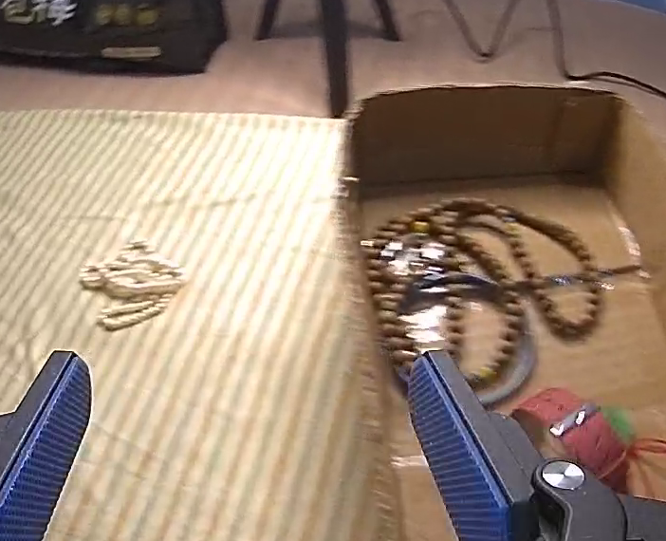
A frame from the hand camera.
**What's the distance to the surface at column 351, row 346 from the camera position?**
Approximately 27.4 cm.

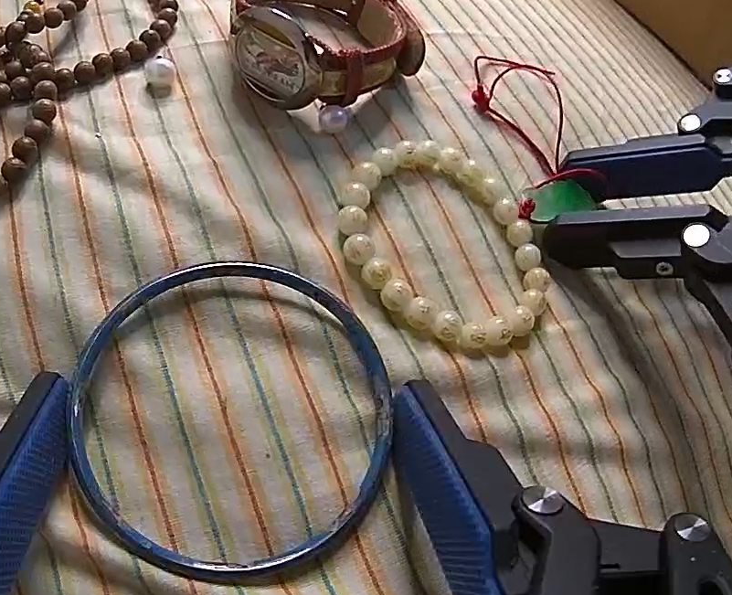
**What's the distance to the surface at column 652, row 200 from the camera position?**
Approximately 19.0 cm.

